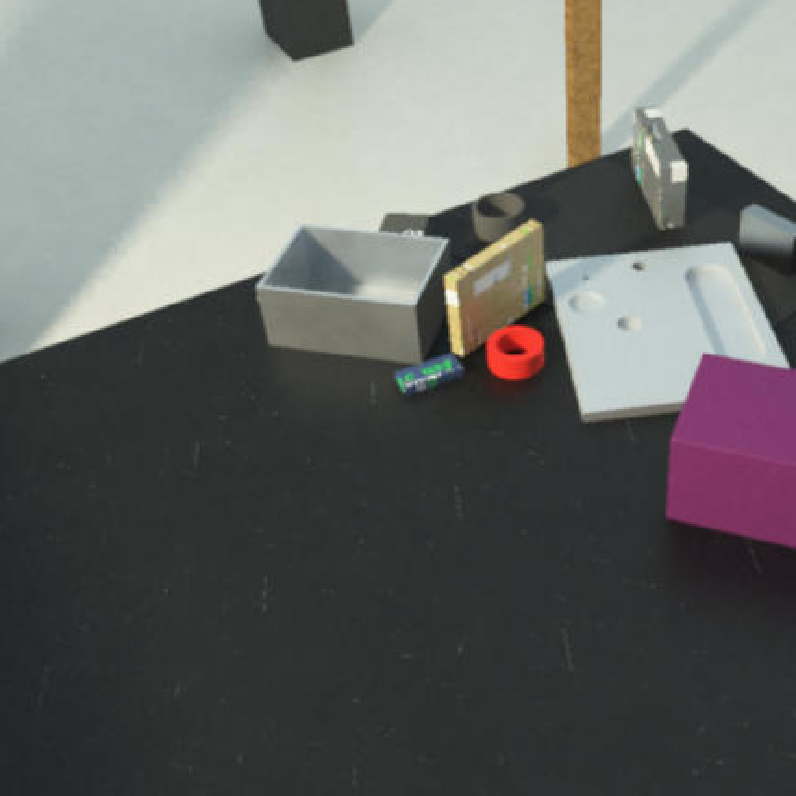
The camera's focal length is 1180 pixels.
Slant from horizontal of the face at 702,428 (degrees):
0
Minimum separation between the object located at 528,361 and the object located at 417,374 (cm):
2
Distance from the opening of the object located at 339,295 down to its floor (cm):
6
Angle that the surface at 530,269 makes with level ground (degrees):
90
